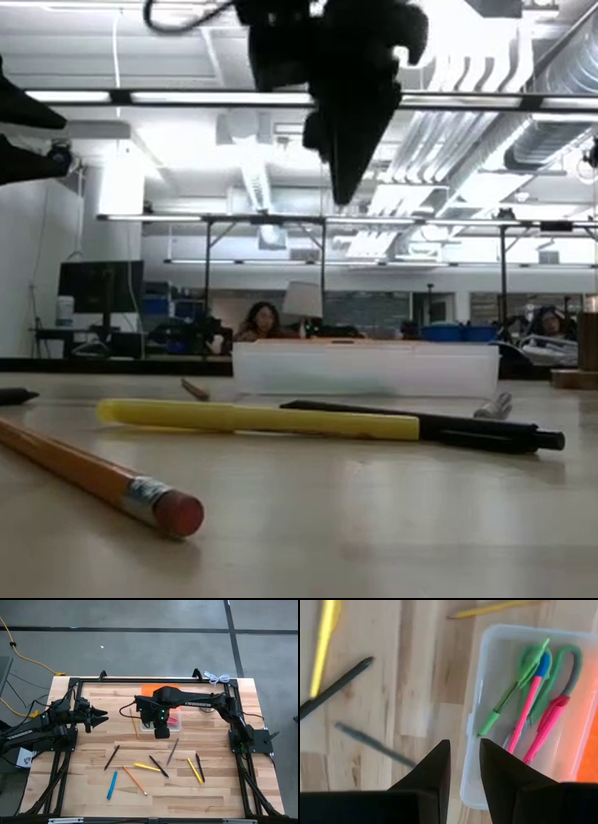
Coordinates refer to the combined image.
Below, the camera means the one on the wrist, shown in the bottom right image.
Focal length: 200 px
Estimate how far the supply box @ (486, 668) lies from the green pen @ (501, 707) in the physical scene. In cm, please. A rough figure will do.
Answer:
approximately 5 centimetres
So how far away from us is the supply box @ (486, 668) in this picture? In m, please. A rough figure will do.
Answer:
approximately 0.24 metres
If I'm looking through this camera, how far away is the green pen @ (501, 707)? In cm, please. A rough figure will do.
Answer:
approximately 24 centimetres
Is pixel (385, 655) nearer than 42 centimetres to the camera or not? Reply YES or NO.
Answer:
YES
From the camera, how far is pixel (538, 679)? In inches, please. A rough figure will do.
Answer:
approximately 9 inches
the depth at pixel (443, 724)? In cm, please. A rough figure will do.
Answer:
approximately 26 centimetres
